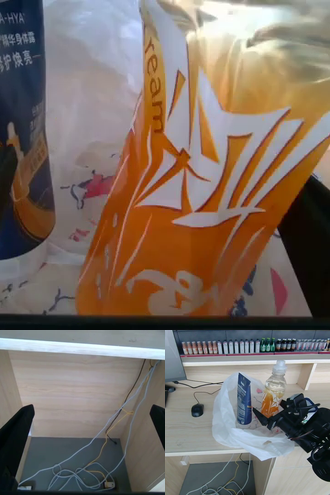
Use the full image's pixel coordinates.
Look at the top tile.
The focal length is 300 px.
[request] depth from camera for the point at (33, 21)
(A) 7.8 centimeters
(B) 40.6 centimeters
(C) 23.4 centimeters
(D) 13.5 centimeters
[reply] (D) 13.5 centimeters
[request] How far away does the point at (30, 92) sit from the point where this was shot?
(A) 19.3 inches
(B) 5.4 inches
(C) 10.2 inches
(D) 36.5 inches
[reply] (B) 5.4 inches
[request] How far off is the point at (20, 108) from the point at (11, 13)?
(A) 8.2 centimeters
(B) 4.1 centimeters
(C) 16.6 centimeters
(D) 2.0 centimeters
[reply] (B) 4.1 centimeters
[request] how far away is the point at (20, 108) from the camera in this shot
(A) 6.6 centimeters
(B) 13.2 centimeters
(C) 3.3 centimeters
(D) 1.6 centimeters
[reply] (B) 13.2 centimeters
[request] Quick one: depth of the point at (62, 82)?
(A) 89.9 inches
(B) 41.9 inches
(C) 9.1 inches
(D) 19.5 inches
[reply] (C) 9.1 inches
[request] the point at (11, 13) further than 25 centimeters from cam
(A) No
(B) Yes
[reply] (A) No
